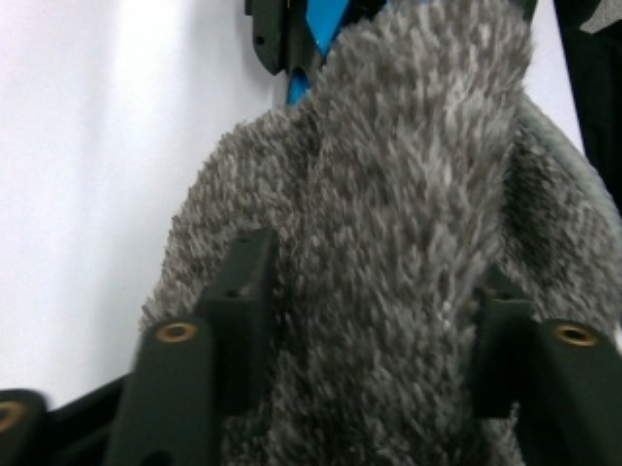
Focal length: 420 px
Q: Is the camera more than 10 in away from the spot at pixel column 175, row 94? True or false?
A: false
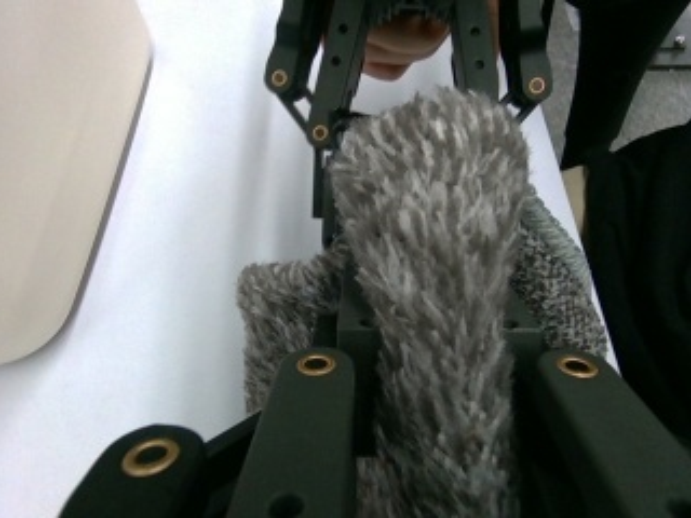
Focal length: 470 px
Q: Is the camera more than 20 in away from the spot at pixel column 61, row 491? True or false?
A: false
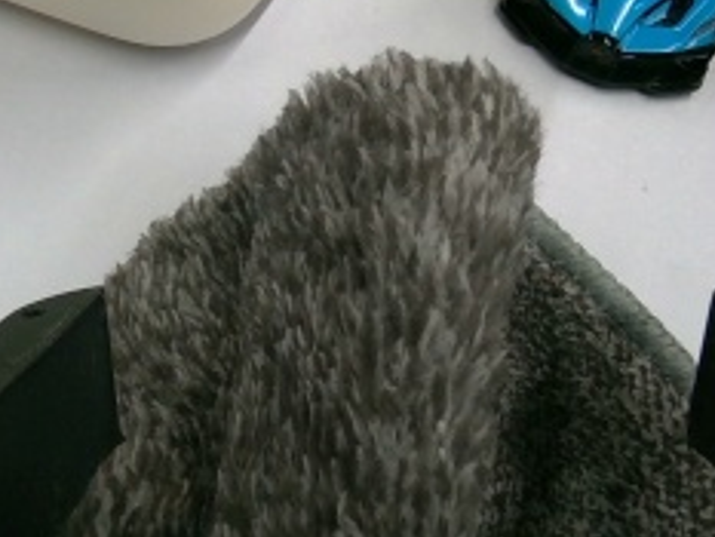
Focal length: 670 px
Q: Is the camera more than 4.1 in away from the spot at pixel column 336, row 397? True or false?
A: false
